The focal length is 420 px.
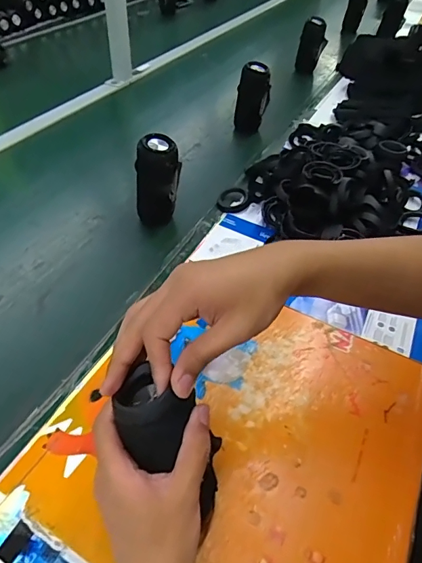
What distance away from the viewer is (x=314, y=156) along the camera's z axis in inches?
28.84

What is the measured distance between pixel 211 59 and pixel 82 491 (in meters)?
1.292

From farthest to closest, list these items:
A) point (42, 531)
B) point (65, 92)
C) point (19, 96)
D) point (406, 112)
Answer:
point (65, 92), point (19, 96), point (406, 112), point (42, 531)

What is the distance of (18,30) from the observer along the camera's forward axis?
57.70 inches

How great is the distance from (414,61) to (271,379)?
3.238 ft

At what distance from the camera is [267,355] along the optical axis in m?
0.558

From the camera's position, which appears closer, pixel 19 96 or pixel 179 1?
pixel 19 96

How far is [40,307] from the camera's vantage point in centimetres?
63.5

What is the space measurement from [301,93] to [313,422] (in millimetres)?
905

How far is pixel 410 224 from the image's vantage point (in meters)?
0.745

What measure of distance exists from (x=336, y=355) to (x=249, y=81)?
2.103ft

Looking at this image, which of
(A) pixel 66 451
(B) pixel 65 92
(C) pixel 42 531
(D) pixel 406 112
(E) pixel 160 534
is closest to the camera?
(E) pixel 160 534

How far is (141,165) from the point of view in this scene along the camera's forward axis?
653 millimetres

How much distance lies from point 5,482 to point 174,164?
47.3 cm

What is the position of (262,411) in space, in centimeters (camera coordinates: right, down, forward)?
(6.0, 14.9, 50.9)

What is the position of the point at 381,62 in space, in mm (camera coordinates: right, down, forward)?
(432, -555, 1022)

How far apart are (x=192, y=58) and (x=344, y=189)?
2.898 feet

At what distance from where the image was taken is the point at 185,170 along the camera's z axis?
2.932 ft

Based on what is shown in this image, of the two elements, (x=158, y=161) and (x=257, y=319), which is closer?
(x=257, y=319)

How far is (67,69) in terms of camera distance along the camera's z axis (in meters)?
1.693

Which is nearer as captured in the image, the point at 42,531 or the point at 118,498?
the point at 118,498

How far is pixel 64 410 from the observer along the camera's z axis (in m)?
0.495

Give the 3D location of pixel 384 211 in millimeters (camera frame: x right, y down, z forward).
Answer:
(283, -115, 682)
